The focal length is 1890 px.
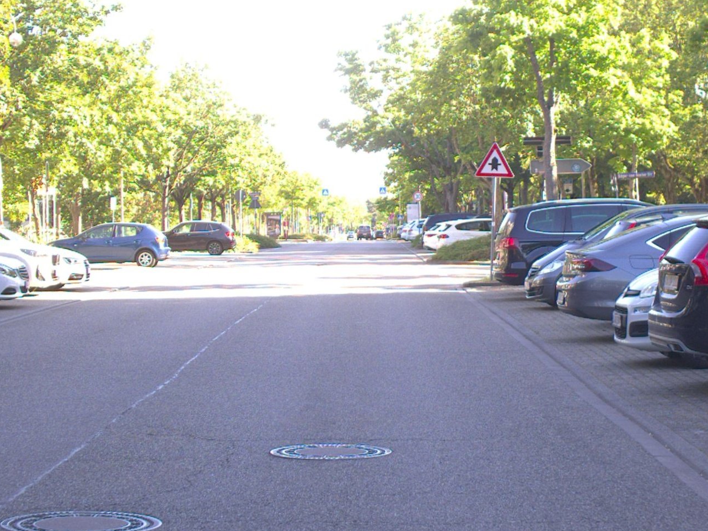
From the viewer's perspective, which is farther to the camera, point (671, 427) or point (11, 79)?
point (11, 79)

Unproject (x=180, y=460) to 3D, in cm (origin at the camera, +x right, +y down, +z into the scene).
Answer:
(-110, 123, 1197)

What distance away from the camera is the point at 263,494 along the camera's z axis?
1047 cm

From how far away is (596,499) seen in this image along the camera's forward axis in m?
10.3

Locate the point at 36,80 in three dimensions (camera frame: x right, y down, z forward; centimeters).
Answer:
(-997, -577, 5938)

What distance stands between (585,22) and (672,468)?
3163cm

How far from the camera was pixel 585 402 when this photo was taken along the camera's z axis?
15.8 meters

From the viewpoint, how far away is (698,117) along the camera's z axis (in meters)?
64.1

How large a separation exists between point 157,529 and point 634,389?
26.7ft

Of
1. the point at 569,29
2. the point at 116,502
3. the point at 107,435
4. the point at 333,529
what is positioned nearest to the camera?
the point at 333,529

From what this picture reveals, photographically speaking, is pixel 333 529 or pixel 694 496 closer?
pixel 333 529

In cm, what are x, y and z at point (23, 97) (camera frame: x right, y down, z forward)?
(-918, -464, 5262)

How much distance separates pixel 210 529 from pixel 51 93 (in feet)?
170

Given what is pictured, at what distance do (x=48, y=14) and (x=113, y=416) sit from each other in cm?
4658

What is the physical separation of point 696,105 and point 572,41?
23.0 metres

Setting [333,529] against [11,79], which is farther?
[11,79]

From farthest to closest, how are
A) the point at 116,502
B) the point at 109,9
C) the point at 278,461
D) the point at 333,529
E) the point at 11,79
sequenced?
1. the point at 109,9
2. the point at 11,79
3. the point at 278,461
4. the point at 116,502
5. the point at 333,529

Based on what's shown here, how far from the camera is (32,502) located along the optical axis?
33.1 feet

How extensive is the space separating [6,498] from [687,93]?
59473 millimetres

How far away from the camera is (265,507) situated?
391 inches

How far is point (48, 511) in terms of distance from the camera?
32.1ft

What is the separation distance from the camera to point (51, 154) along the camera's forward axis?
62.5 metres

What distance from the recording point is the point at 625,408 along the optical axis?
1533 cm
